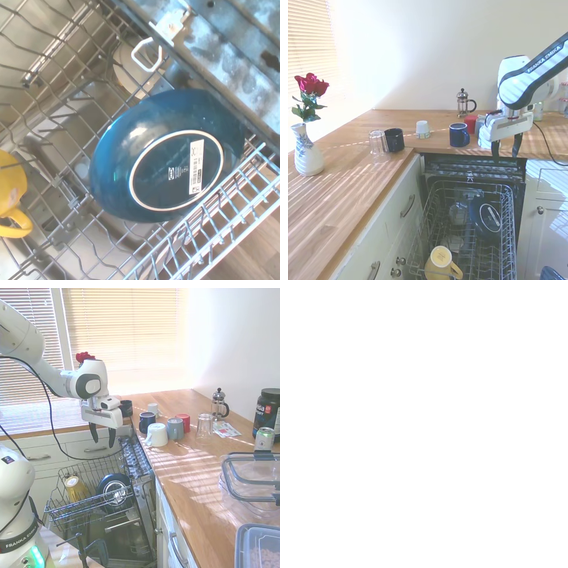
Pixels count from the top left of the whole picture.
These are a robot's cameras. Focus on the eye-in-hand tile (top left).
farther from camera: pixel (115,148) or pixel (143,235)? pixel (143,235)
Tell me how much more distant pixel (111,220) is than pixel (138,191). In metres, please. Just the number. 0.147
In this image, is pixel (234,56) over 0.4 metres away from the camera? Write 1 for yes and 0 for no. 0
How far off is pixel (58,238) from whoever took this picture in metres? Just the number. 0.584
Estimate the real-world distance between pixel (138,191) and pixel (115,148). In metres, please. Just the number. 0.063
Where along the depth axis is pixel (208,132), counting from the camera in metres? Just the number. 0.392
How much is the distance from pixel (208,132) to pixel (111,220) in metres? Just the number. 0.261
